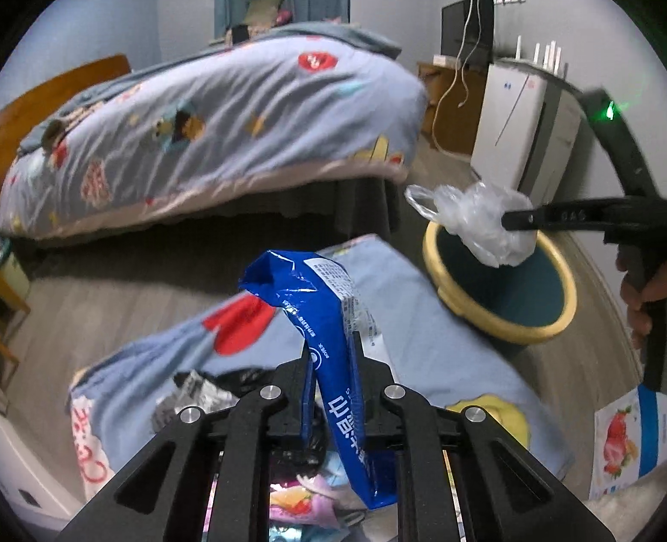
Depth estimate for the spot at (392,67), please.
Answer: Approximately 0.371 m
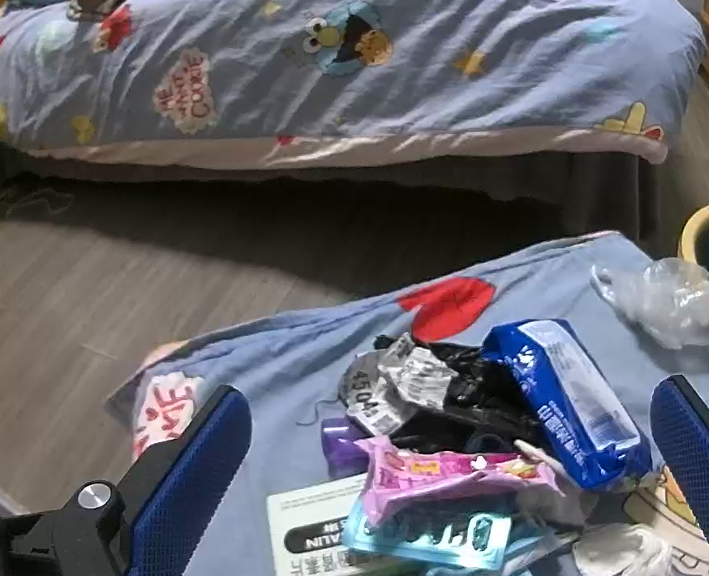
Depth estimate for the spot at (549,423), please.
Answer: Approximately 0.279 m
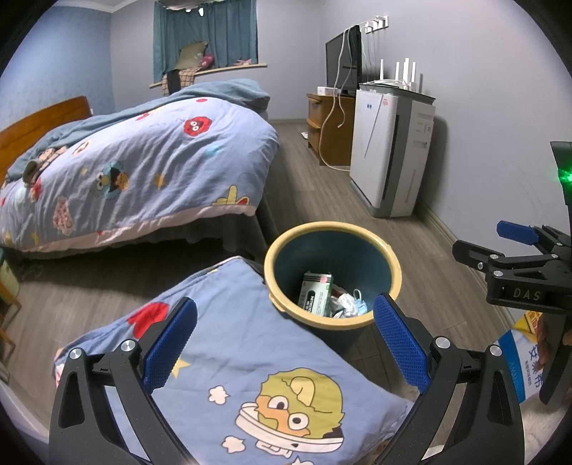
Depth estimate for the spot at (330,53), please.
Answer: Approximately 1.314 m
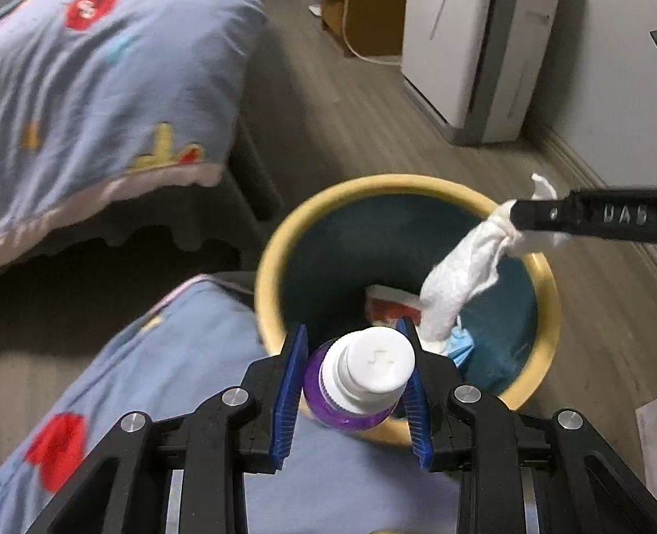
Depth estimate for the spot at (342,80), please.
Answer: Approximately 1.051 m
